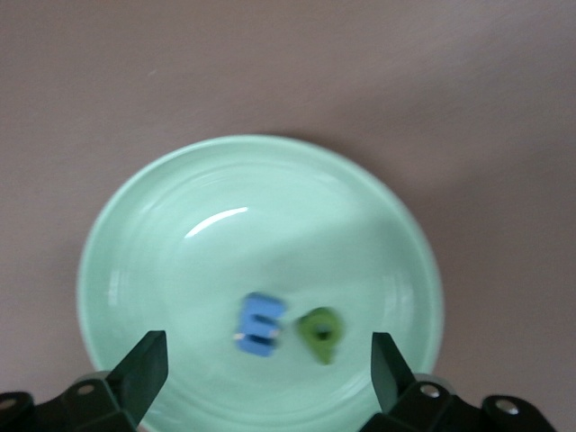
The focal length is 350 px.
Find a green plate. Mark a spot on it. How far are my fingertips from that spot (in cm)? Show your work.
Where the fingertips would meet: pixel (268, 351), depth ≈ 16.4 cm
Green plate: pixel (230, 218), depth ≈ 20.3 cm
Ahead = object depth − fingertip depth = 20.3 − 16.4 = 3.9 cm
Right of the fingertips ≈ -2.5 cm
Down from the fingertips ≈ -6.3 cm
Straight-line distance = √(ahead² + right² + down²) = √(3.9² + (-2.5)² + (-6.3)²) = 7.8 cm
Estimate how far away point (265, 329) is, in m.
0.208
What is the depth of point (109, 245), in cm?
19.6
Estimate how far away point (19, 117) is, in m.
0.205
